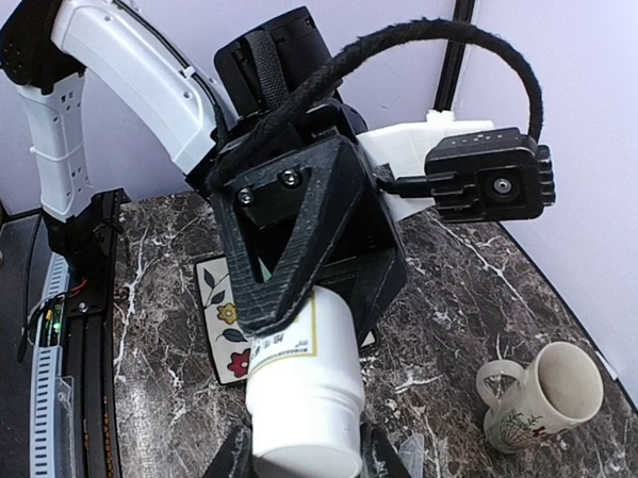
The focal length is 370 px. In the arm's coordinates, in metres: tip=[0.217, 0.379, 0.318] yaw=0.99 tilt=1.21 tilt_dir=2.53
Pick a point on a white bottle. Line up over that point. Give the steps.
White bottle: at (306, 388)
Where the gripper would land: (305, 441)
Offset right in the picture ≈ -0.002 m
Offset up in the picture ≈ 0.010 m
Picture right, in the arm's axes = (cos(yaw), sin(yaw)) = (cos(0.99), sin(0.99)) = (0.549, 0.836)
Picture up, in the arm's axes = (-sin(yaw), cos(yaw)) = (-0.836, 0.549)
Move = offset right * picture right + offset up * picture up = -0.002 * (0.549, 0.836) + 0.010 * (-0.836, 0.549) = (-0.009, 0.004) m
New position = tip + move = (0.217, 0.379) + (-0.009, 0.004) = (0.208, 0.383) m
Distance to move = sqrt((-0.009)^2 + 0.004^2) = 0.010 m
Lined up already (within 0.02 m)? 0.010 < 0.02, so yes
